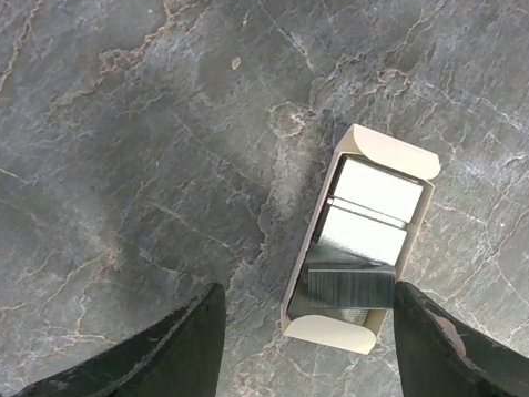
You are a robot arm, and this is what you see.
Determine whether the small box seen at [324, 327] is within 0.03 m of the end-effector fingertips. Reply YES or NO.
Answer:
YES.
